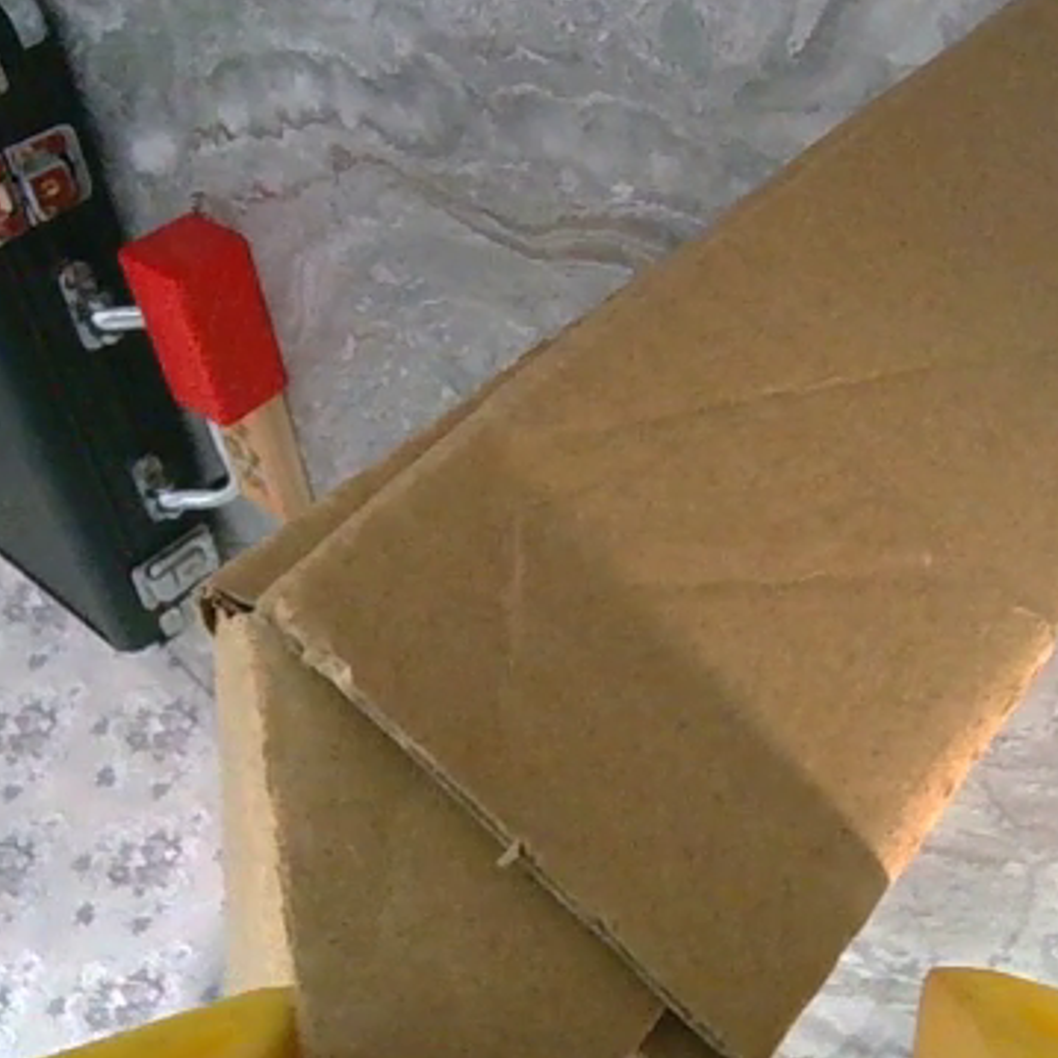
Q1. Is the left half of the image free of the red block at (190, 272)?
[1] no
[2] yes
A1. 1

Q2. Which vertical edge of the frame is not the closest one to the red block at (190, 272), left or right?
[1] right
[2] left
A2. 1

